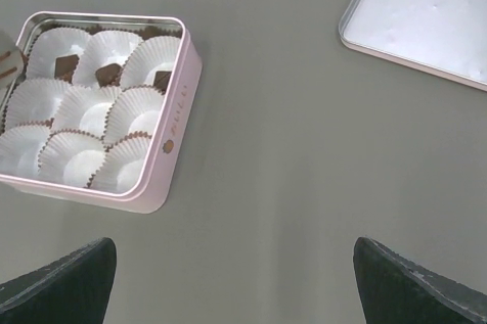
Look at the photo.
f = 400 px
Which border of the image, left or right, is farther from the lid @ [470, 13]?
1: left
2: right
1
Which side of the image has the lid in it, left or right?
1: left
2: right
2
